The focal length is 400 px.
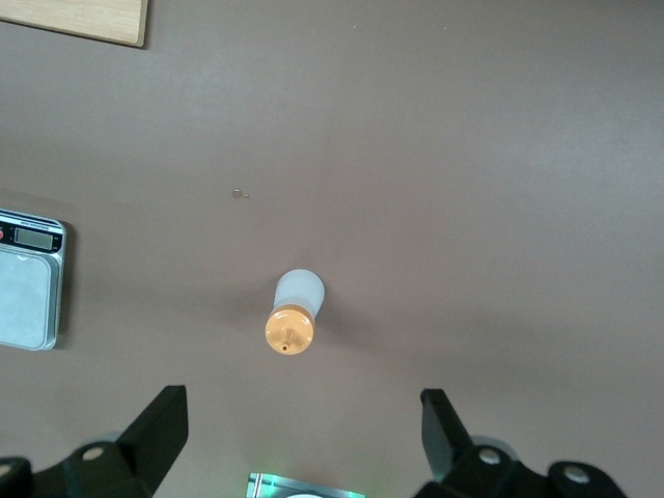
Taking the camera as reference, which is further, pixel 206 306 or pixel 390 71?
pixel 206 306

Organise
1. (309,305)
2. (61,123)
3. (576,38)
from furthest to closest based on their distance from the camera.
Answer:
(61,123)
(576,38)
(309,305)

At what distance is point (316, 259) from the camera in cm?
58.9

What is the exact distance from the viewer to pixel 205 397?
2.087ft

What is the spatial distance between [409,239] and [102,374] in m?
0.526

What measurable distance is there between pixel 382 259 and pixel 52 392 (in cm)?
57.2

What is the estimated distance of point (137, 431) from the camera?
0.380 feet

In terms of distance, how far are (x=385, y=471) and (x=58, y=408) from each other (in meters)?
0.543

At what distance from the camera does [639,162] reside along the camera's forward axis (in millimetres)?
547

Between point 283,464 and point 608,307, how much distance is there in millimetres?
559

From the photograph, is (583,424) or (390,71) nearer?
(390,71)

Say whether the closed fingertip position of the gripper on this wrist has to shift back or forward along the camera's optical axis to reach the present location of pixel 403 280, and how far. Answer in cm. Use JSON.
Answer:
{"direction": "forward", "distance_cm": 42.6}

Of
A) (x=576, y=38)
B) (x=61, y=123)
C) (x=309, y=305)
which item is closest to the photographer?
(x=309, y=305)

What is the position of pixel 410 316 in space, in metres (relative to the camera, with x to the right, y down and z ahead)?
(0.113, 0.099, 0.599)

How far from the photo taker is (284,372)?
0.623 m

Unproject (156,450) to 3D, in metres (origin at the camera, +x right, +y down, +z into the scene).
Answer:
(-0.056, 0.062, 0.124)

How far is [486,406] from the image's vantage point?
62.1 cm

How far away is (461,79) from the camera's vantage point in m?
0.537

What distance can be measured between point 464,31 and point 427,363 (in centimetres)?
47.1

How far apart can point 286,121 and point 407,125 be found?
16.6 centimetres

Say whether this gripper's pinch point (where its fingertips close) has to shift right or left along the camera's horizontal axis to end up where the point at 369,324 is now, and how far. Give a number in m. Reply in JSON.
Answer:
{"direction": "right", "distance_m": 0.064}

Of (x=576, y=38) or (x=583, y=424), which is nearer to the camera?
(x=576, y=38)

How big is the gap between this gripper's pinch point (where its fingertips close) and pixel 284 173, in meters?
0.442

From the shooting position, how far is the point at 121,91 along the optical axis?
55.5cm

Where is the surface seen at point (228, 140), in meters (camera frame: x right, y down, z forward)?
(-0.149, -0.155, 0.562)

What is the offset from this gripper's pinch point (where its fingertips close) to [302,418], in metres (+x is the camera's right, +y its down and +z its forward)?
(-0.040, 0.207, 0.473)

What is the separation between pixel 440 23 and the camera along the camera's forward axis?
525 millimetres
